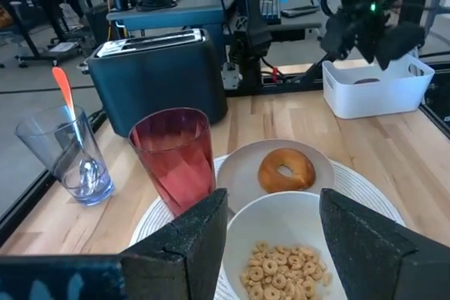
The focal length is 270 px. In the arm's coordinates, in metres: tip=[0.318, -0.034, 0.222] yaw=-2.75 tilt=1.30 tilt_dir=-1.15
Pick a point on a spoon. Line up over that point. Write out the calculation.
Spoon: at (84, 169)
Going straight down, the gripper lands: below the picture
Gap right in the picture ≈ -0.276 m
Gap up in the picture ≈ 0.237 m
Picture right, in the arm's axes = (cos(yaw), sin(yaw)) = (cos(-2.75), sin(-2.75)) = (-0.924, -0.382)
Picture up, in the arm's axes = (-sin(yaw), cos(yaw)) = (0.382, -0.924)
Move = gap right · picture right + gap up · picture up = -0.276 · (-0.924, -0.382) + 0.237 · (0.382, -0.924) = (0.346, -0.114) m
Goal = tip + move = (0.318, -0.034) + (0.346, -0.114) = (0.664, -0.148) m
Distance to move = √(0.346² + (-0.114)²) = 0.364 m
Lined up before the move (within 0.02 m)? 0.364 ≥ 0.02, so no
